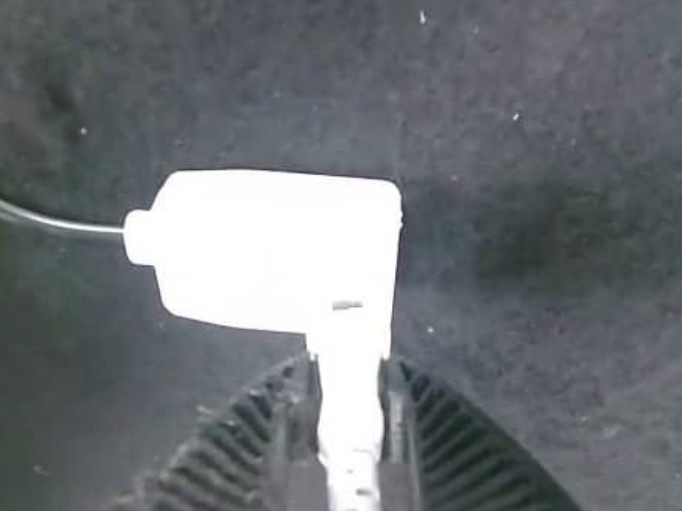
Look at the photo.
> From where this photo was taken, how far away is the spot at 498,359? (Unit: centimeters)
about 16.8cm
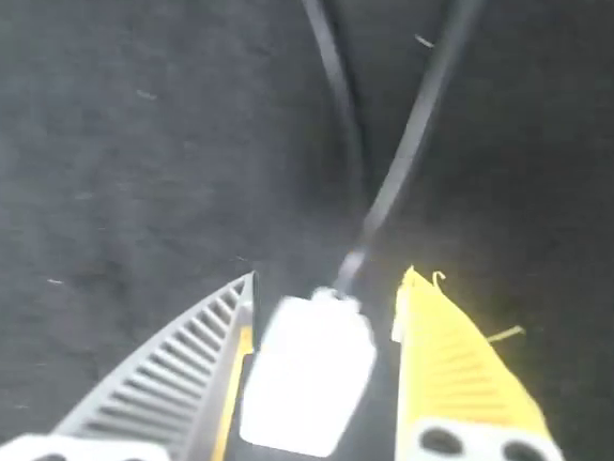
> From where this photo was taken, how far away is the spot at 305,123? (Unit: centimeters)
about 12.7cm
